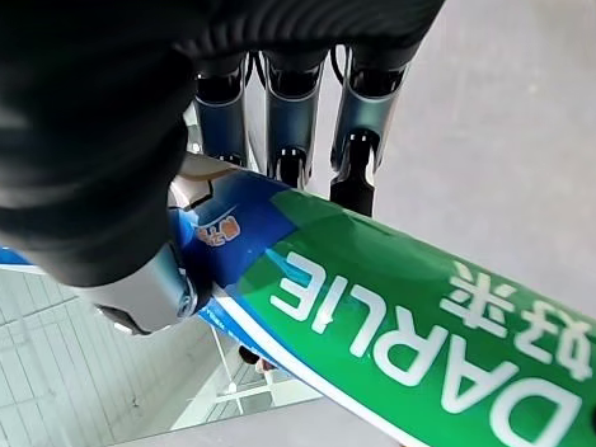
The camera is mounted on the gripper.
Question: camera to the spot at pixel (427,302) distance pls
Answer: Around 10.0 centimeters.

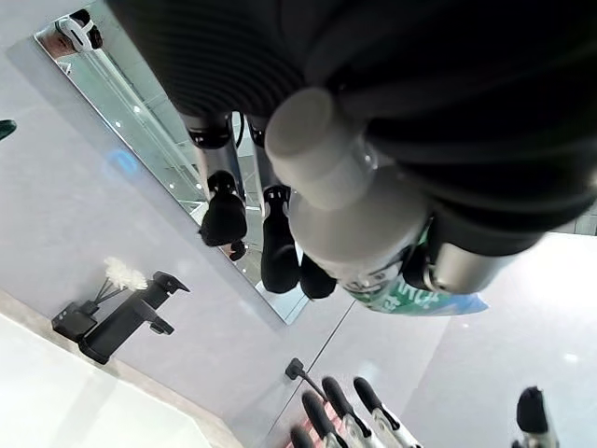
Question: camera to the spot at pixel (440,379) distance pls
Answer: Around 133.1 centimeters.

